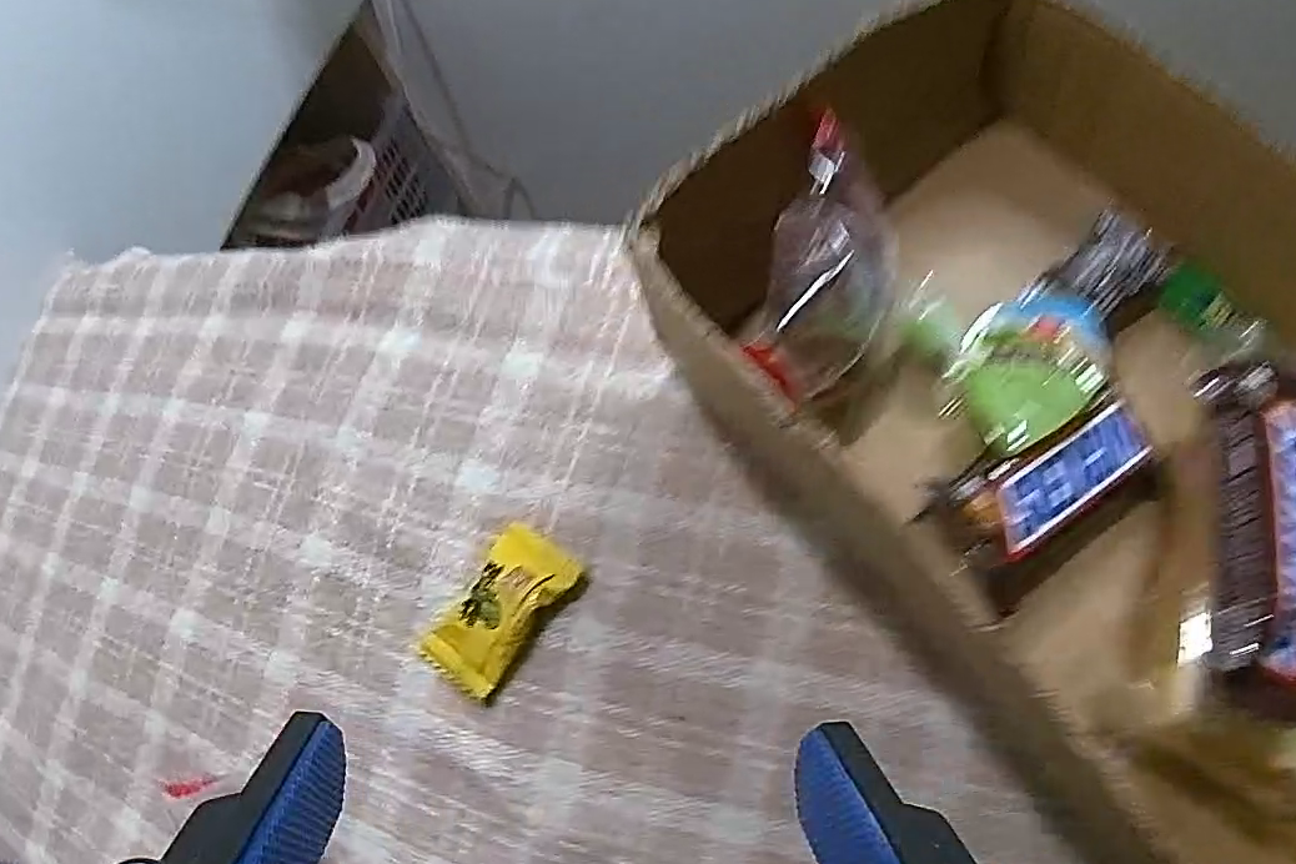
Operator: Direction check: does moving the small yellow snack packet to the cardboard box at [999, 115] mean going left or right in the image?
Robot: right
Operator: Does the small yellow snack packet measure narrower than 3.7cm?
Robot: yep
Operator: If someone slid the small yellow snack packet over to the cardboard box at [999, 115], would it travel up or down in the frame?
Robot: up
